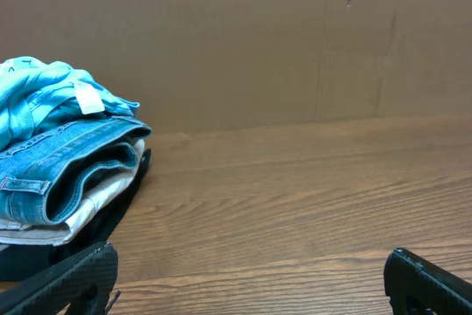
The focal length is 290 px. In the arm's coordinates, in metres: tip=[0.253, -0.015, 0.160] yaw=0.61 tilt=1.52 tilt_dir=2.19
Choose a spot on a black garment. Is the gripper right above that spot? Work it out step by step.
Black garment: at (14, 263)
Going straight down, the gripper lands: below the picture
Error right in the picture: about -0.244 m
Error up in the picture: about 0.128 m
Picture right, in the arm's axes = (cos(yaw), sin(yaw)) = (cos(0.61), sin(0.61)) = (0.820, 0.573)
Picture up, in the arm's axes = (-sin(yaw), cos(yaw)) = (-0.573, 0.820)
Move = error right * picture right + error up * picture up = -0.244 * (0.820, 0.573) + 0.128 * (-0.573, 0.820) = (-0.273, -0.035) m
New position = tip + move = (0.253, -0.015) + (-0.273, -0.035) = (-0.020, -0.050) m
Length of the move = sqrt((-0.273)^2 + (-0.035)^2) = 0.275 m
Lined up (within 0.02 m)? 0.275 >= 0.02, so no
